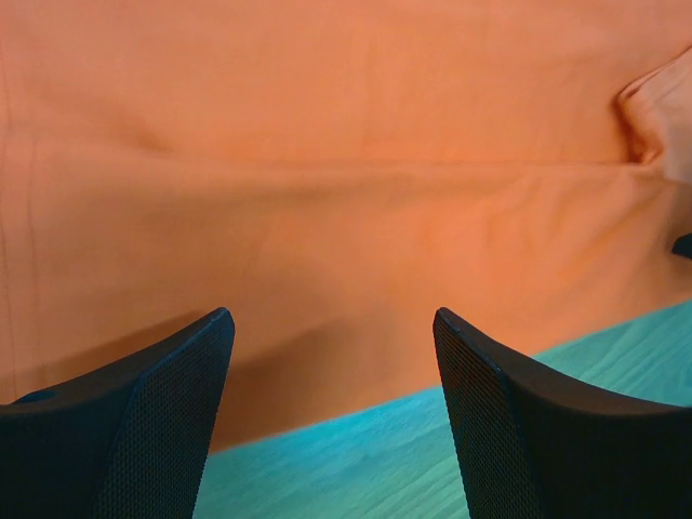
Q: Is point (210,203) farther from the camera than point (549,148)?
A: nope
Q: So how far away from us is point (212,187) in this picture? Roughly is fine.
A: Roughly 165 millimeters from the viewpoint.
Q: i need the depth for point (355,256)
Roughly is fine.
A: Looks like 195 millimeters.
